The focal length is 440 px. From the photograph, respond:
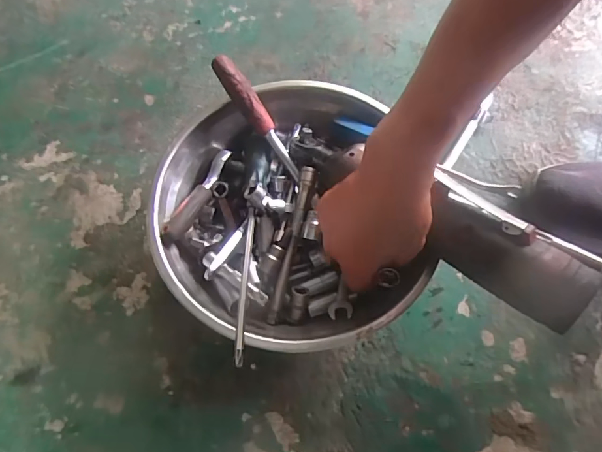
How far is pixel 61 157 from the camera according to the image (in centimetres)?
49.7

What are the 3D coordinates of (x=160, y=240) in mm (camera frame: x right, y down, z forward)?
(-125, 13, 389)

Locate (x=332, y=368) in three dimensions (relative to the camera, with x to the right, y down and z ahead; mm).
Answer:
(30, 136, 419)

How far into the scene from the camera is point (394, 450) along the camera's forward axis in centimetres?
38.6

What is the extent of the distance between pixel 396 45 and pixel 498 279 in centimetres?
37.3

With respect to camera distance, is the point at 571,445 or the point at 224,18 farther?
the point at 224,18

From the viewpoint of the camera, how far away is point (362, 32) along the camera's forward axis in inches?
23.09

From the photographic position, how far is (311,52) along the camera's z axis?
1.887ft

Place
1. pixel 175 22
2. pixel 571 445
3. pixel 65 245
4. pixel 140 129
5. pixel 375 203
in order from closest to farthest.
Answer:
pixel 375 203, pixel 571 445, pixel 65 245, pixel 140 129, pixel 175 22

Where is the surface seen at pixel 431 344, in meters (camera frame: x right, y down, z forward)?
(0.128, 0.117, 0.428)

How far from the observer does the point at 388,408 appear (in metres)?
0.40

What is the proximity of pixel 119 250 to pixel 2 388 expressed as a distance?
16.1 centimetres

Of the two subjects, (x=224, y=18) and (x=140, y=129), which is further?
(x=224, y=18)

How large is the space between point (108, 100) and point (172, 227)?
0.25 meters

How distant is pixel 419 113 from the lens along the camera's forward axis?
0.29 metres

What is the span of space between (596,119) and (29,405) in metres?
0.70

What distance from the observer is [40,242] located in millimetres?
461

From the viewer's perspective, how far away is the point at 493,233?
0.33 metres

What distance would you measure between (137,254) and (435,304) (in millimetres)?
314

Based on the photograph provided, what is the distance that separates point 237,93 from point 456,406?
1.180ft

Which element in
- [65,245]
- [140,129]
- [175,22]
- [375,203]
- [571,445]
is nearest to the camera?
[375,203]

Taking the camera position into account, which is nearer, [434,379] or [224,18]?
[434,379]

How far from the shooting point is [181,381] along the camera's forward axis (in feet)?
1.35
